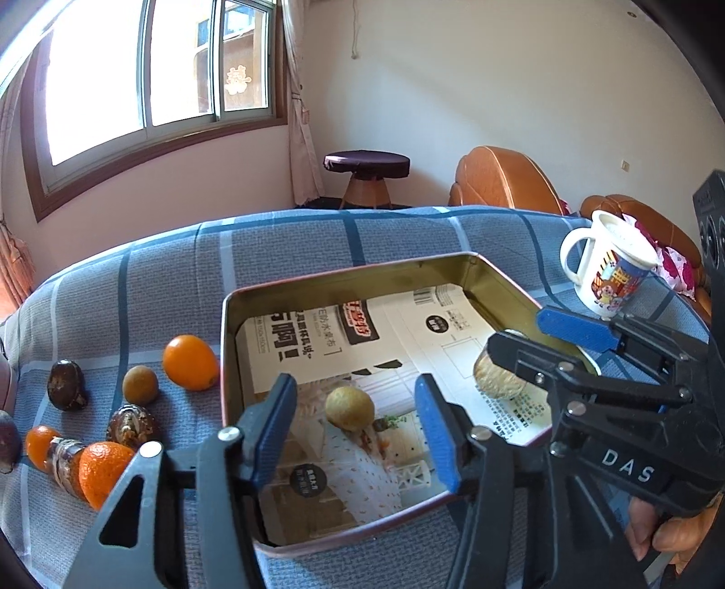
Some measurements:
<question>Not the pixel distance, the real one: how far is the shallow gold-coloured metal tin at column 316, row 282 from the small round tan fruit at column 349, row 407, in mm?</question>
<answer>87 mm</answer>
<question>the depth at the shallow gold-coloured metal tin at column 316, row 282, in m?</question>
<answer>0.19 m</answer>
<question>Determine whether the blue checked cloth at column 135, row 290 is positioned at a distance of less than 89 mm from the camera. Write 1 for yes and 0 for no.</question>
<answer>0</answer>
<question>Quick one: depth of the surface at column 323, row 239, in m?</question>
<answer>0.22 m</answer>
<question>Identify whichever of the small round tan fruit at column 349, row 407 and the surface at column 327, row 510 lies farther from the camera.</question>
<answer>the small round tan fruit at column 349, row 407</answer>
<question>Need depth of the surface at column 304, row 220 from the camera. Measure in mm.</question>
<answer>223 mm</answer>
